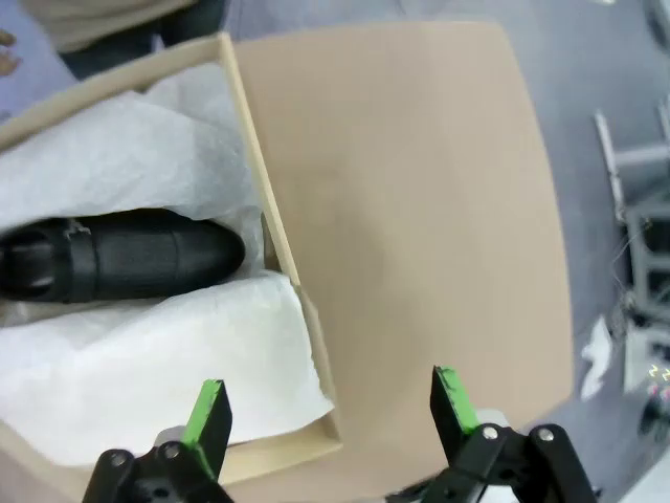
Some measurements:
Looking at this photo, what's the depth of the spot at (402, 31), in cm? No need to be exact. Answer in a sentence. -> From the lens, the spot at (402, 31) is about 42 cm away.
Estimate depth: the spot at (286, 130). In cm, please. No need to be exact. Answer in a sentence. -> Along the camera's viewing axis, the spot at (286, 130) is 39 cm out.
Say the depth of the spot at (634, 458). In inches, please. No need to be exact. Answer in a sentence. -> The camera is separated from the spot at (634, 458) by 79 in.
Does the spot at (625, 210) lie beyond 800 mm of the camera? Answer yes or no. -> yes
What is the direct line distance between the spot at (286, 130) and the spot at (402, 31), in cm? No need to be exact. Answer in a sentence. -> The 3D distance between the spot at (286, 130) and the spot at (402, 31) comes to 21 cm.
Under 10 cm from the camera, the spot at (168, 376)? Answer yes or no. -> no
